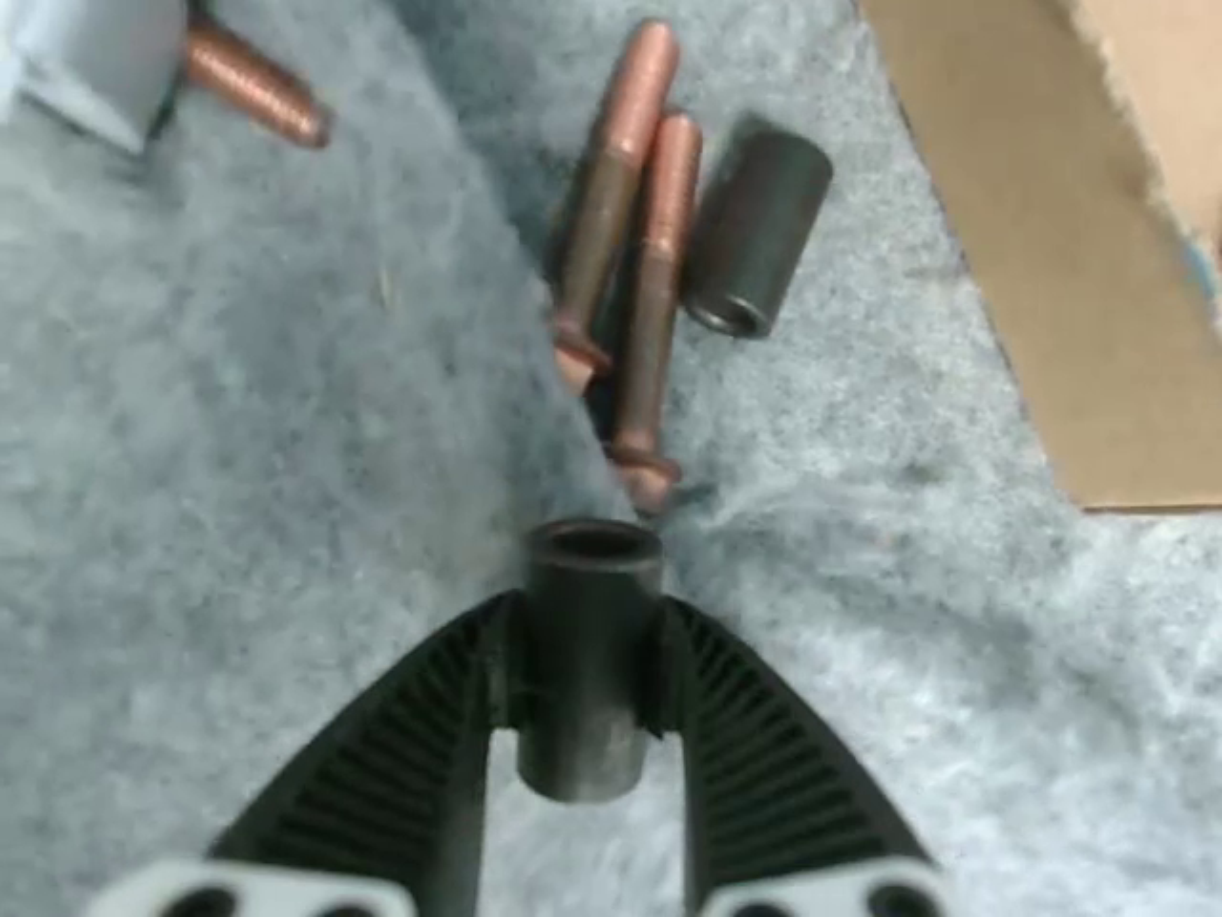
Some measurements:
Question: camera to the loose sleeve distance pls
Answer in inches. No need to be exact.
Answer: 6 in

